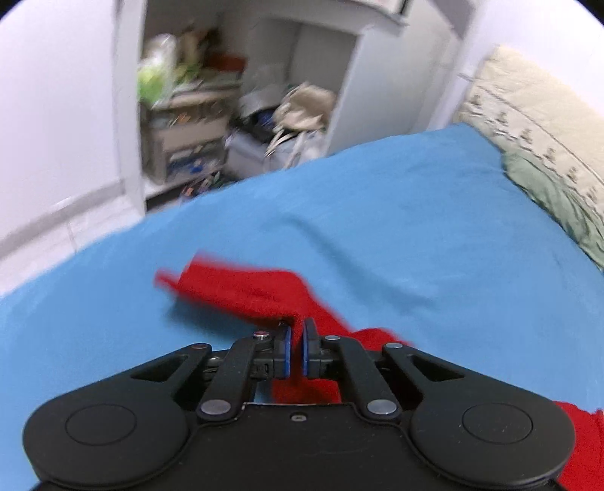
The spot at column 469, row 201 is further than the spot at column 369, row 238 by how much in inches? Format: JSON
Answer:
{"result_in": 6.9}
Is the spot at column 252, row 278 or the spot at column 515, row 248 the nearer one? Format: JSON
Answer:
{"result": "spot at column 252, row 278"}
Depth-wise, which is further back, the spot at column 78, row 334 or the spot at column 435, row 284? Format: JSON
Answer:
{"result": "spot at column 435, row 284"}
